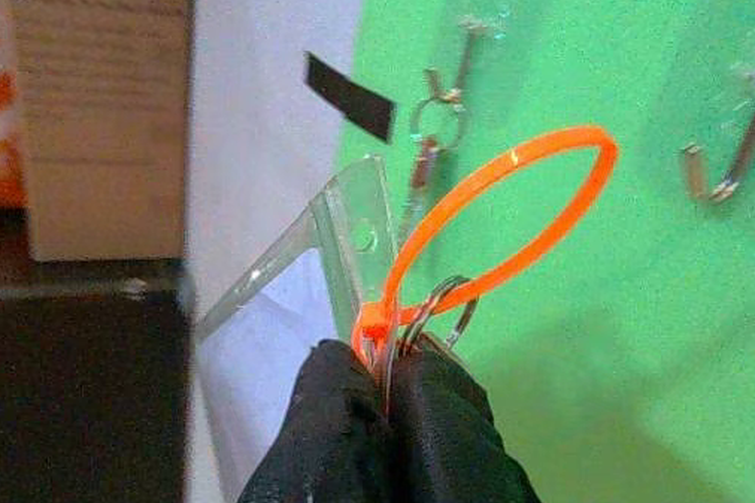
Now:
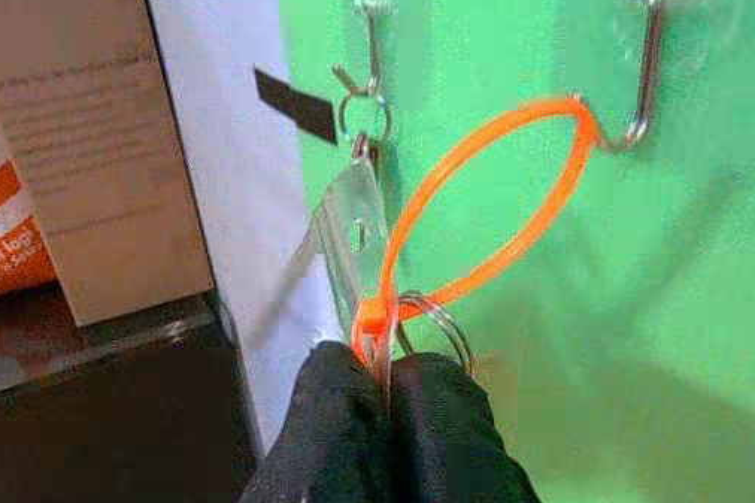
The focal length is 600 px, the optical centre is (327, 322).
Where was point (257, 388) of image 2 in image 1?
[202, 365]
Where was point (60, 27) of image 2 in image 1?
out of view
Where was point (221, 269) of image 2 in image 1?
[197, 239]
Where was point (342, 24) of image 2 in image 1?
[432, 34]
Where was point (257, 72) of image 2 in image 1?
[308, 56]
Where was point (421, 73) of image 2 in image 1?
[505, 96]
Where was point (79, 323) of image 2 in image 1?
[37, 257]
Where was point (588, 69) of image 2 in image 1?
[686, 127]
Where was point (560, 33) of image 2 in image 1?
[666, 91]
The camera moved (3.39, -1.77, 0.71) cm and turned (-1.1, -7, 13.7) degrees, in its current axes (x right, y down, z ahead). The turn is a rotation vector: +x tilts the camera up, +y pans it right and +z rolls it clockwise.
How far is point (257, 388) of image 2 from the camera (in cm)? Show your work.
In image 1: (202, 365)
Lens distortion: small
Without the rotation = (202, 365) rotated by (1.1, 7, -13.7) degrees = (288, 372)
Parallax in x = 288 - 257 = 31 px
Pixels from centre = 288 - 327 = -39 px
Depth = (focal length * move right - pixels from centre * move ahead) / parallax = (600 * 3.39 - (-39) * 0.71) / 31 = (2034 - (-27.69)) / 31 = 2061.69 / 31 = 66.5 cm
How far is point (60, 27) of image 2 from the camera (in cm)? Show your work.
In image 1: out of view, so can't triangulate
Depth by eye ≈ 53.6 cm
